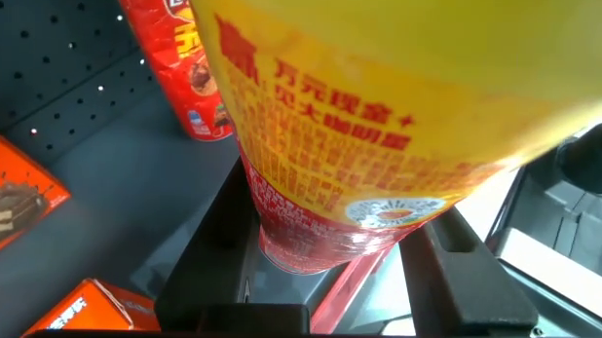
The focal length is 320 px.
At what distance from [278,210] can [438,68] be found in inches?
1.93

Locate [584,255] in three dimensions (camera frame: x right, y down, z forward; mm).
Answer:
(353, 108, 395)

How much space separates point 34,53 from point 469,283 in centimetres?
33.3

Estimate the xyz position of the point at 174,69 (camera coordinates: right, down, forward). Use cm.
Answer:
(-9.9, -7.8, 25.2)

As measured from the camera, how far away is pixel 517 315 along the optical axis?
0.063 meters

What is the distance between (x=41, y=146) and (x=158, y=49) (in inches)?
6.41

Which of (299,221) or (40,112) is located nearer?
(299,221)

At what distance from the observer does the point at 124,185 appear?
0.303m

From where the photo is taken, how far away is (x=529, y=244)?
0.397 meters

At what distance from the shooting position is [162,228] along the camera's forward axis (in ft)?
0.920

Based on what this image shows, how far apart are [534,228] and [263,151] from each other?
18.94 inches

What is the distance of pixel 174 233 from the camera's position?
0.278 m

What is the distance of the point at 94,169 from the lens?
12.27 inches

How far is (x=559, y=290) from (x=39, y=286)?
523 millimetres

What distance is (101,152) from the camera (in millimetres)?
324

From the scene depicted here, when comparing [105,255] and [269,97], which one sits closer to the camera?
[269,97]

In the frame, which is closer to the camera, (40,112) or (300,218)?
(300,218)

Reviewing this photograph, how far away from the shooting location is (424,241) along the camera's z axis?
0.081 meters

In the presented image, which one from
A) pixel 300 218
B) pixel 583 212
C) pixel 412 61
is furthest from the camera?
pixel 583 212

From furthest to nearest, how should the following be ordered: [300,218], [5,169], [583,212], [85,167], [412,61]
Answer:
[583,212], [85,167], [5,169], [300,218], [412,61]

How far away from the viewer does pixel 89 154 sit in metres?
0.322

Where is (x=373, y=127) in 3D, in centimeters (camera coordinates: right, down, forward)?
(0.9, -0.5, 3.9)

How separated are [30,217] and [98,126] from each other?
0.355 ft
